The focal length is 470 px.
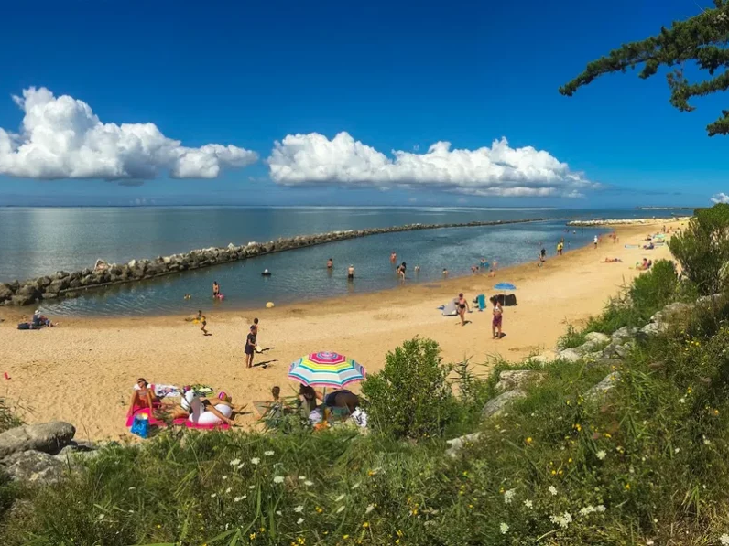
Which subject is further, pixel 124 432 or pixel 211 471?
pixel 124 432

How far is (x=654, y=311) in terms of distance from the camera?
11032 millimetres

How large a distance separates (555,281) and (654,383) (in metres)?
26.3

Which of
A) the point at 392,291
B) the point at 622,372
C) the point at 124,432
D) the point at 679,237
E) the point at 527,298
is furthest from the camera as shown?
the point at 392,291

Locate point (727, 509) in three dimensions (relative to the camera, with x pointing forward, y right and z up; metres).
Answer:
(2.64, 2.13, -1.39)

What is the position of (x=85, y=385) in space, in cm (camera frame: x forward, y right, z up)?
(1277, -722, -293)

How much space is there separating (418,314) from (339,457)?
1763 centimetres

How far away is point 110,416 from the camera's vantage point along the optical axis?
10827 millimetres

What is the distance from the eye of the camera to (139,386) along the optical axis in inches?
411

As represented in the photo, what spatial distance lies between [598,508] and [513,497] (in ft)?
1.70

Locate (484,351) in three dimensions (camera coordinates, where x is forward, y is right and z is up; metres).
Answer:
(14.42, 3.75, -2.44)

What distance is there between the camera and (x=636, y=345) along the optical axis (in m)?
6.17

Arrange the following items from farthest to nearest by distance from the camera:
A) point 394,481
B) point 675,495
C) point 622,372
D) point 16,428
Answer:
point 16,428 → point 622,372 → point 394,481 → point 675,495

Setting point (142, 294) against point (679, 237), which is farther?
point (142, 294)

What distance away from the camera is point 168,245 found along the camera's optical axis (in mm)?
57025

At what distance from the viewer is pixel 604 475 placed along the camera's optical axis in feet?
9.90

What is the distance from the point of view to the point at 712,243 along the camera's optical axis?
10153 millimetres

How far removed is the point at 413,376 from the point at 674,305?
6628 millimetres

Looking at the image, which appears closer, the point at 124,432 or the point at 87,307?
the point at 124,432

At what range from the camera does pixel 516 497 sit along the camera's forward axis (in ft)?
9.89

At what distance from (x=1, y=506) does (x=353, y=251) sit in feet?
165

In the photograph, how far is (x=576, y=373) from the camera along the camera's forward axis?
6.29 meters

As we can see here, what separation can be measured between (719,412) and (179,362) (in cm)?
1439
